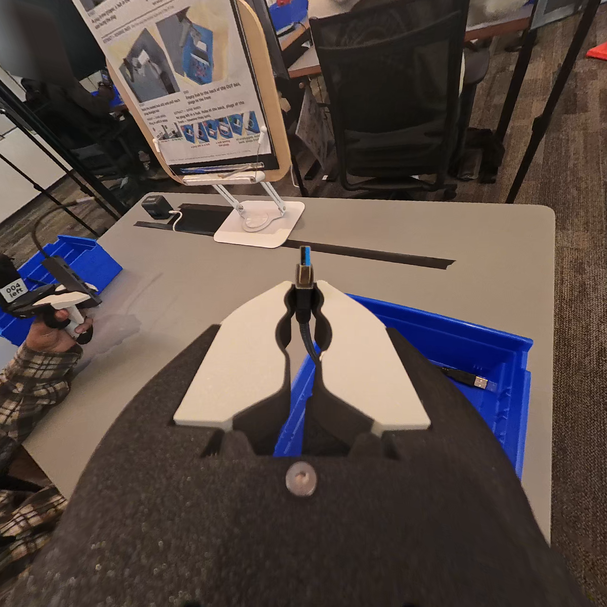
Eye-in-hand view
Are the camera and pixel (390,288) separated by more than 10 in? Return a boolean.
True

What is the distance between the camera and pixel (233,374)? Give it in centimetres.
Approximately 7.5 cm.

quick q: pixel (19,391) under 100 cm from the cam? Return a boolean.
True

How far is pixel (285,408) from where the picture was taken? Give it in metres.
Approximately 0.076 m.

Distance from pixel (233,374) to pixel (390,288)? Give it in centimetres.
Approximately 42.0 cm.

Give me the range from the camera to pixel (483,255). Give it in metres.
Approximately 0.436 m.

